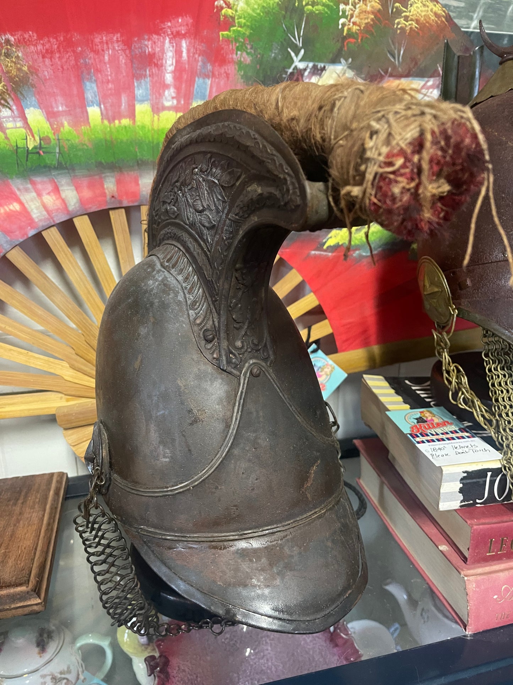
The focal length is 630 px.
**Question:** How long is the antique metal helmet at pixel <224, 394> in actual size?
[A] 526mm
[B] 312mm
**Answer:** B

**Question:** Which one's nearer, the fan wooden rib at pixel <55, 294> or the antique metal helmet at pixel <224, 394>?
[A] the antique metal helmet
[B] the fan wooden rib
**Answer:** A

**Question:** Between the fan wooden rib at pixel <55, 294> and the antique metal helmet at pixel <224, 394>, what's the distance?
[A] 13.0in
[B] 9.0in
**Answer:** B

